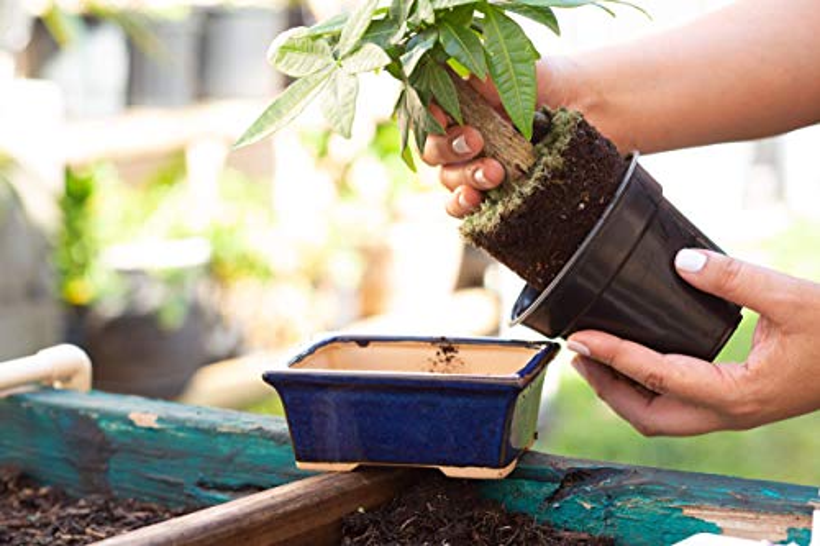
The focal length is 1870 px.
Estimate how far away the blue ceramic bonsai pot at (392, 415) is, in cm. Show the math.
Edges: (261, 375), (542, 391)
Real size ≈ 12.7 cm
Size in the image = √((542 - 261)² + (391 - 375)²) = 281 px
Distance from the camera = focal length · real size / size in the image = 1870 · 12.7 / 281 = 84.5 cm
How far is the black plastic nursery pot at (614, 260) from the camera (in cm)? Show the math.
Edges: (643, 168), (513, 323)
Real size ≈ 9.5 cm
Size in the image = √((643 - 513)² + (323 - 168)²) = 202 px
Distance from the camera = focal length · real size / size in the image = 1870 · 9.5 / 202 = 87.9 cm
